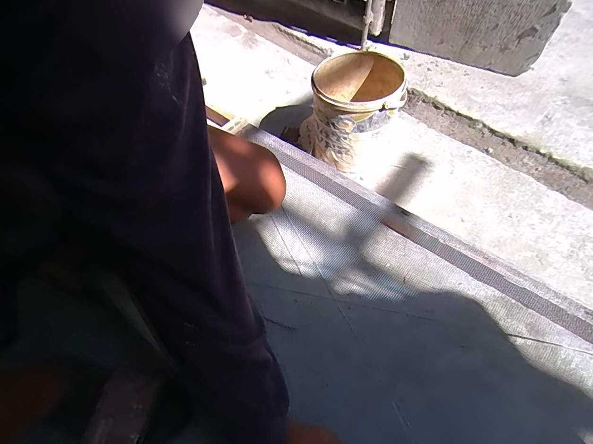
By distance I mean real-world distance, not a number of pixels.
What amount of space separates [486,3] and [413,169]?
486mm

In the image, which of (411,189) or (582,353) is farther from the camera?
(411,189)

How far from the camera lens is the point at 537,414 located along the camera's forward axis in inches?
17.46

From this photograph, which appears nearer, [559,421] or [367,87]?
[559,421]

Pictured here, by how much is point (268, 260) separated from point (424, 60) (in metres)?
0.801

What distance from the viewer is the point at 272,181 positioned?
503 mm

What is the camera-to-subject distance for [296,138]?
775 mm

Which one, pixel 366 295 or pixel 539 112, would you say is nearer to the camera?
pixel 366 295

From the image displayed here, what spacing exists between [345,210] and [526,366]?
15.88 inches

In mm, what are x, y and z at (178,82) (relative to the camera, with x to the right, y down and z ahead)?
(-68, -80, 178)

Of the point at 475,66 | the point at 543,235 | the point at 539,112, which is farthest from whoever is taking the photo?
the point at 475,66

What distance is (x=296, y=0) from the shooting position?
3.541 feet

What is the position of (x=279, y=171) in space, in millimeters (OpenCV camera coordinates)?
(-29, -84, 518)

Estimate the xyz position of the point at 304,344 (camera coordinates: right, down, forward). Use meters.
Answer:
(0.013, 0.208, 0.523)

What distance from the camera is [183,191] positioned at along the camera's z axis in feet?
0.640

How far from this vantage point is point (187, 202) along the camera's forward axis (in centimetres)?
19.9

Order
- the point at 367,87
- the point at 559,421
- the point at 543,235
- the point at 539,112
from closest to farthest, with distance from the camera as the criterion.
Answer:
1. the point at 559,421
2. the point at 543,235
3. the point at 367,87
4. the point at 539,112

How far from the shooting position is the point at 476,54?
2.881 ft

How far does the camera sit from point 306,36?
1.042 metres

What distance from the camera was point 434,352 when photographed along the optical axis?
0.497 metres

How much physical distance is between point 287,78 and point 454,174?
0.562 metres

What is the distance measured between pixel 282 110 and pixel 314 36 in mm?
389

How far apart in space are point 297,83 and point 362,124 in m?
0.433
